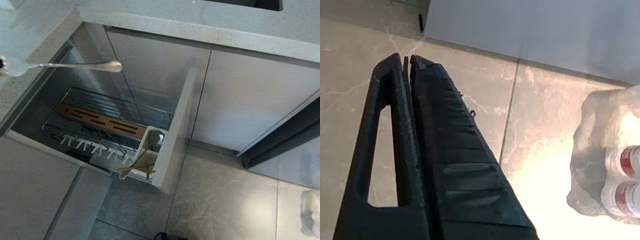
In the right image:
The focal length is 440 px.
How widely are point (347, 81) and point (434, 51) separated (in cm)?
19.0

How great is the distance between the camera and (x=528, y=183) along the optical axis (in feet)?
2.942

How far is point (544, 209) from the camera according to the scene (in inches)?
35.33

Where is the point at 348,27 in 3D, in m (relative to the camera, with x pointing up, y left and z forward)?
(0.192, 0.270, 0.871)

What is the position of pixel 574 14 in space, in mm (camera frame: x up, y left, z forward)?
(161, -138, 704)

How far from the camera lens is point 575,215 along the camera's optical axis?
90.7 cm

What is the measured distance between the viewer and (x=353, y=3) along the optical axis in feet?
2.885

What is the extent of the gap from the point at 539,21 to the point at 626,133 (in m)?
0.298

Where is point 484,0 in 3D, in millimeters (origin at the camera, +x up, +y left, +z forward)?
(190, -6, 706)

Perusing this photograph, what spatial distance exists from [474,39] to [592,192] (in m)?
0.367

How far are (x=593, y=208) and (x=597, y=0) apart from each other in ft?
1.385

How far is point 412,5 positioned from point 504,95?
0.873ft

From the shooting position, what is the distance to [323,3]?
865 millimetres

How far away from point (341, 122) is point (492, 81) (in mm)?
315

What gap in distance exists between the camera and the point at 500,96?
911 mm

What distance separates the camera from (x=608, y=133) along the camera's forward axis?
0.925 metres

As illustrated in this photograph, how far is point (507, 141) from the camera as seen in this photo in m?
0.899

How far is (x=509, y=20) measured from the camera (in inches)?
29.69
